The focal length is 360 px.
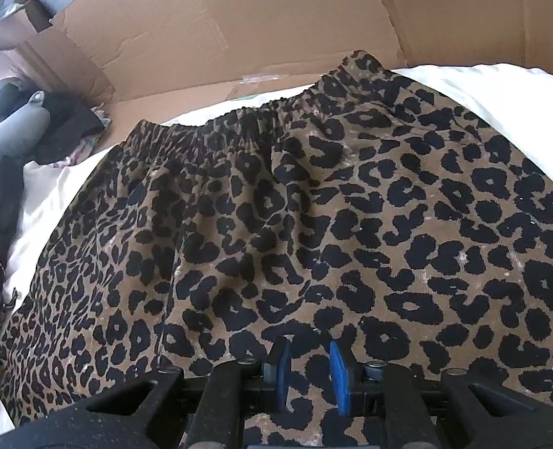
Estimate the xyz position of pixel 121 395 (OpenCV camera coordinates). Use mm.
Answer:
(-37, 38, 71)

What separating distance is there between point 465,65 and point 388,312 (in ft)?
0.800

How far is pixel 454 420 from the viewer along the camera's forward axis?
61 mm

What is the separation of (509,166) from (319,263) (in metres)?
0.132

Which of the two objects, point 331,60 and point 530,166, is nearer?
point 530,166

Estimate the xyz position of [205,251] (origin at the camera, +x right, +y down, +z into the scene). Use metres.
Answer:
(-0.050, 0.018, 0.249)

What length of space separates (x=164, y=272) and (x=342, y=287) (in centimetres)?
13.7

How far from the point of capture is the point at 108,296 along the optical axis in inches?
9.91

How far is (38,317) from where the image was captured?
1.064ft

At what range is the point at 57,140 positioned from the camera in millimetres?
509

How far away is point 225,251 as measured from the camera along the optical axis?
0.805 ft

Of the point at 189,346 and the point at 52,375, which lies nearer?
the point at 189,346

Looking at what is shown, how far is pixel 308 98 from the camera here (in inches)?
11.30

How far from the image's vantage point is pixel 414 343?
6.54 inches

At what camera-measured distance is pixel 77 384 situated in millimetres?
235

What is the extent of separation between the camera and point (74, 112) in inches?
21.57

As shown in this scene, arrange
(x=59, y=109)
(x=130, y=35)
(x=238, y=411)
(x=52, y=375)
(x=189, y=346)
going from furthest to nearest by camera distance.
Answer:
(x=59, y=109), (x=130, y=35), (x=52, y=375), (x=189, y=346), (x=238, y=411)

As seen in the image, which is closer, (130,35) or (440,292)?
(440,292)

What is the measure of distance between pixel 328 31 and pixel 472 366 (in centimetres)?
31.2

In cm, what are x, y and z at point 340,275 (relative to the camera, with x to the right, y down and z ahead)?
(3.6, 2.9, 19.8)

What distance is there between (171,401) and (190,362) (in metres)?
0.149

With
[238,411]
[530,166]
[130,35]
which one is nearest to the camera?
[238,411]

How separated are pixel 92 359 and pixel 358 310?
20.2cm
